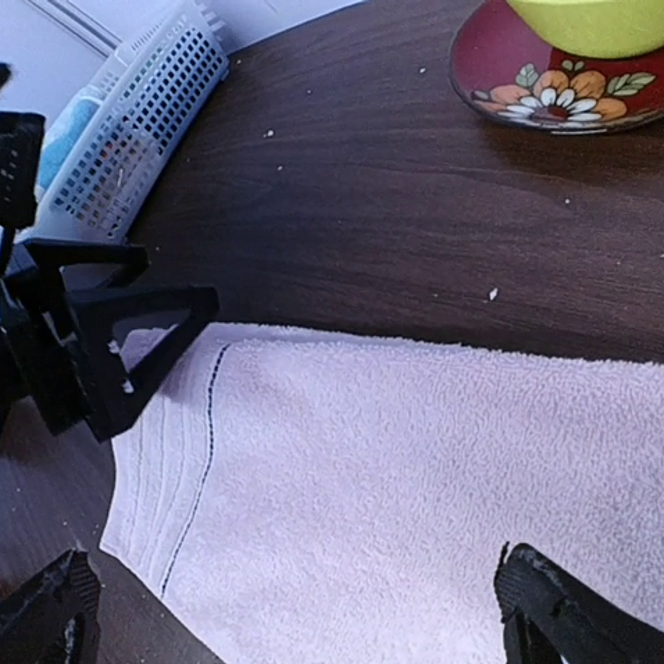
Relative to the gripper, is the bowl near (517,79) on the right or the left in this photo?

right

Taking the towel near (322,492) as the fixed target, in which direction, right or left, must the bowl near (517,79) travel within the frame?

left

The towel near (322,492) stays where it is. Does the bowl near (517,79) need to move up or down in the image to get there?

down

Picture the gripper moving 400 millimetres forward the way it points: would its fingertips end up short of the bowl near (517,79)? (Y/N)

N

